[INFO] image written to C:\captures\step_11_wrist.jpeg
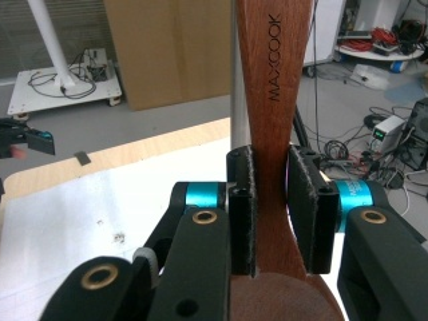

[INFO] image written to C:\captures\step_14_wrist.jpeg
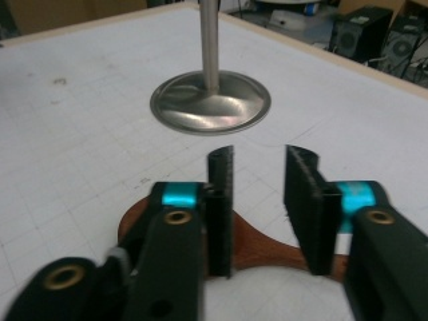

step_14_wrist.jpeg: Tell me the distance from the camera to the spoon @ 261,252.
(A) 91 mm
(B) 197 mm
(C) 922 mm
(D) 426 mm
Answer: (B) 197 mm
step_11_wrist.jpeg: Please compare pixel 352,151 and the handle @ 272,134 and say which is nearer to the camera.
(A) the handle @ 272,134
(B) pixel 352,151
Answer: (A) the handle @ 272,134
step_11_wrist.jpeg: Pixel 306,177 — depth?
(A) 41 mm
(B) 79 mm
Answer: (B) 79 mm
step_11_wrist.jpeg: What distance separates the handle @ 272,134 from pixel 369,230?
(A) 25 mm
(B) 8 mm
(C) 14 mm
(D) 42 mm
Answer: (D) 42 mm
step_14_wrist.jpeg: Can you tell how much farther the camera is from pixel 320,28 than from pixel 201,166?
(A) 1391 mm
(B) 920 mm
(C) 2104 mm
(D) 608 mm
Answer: (C) 2104 mm
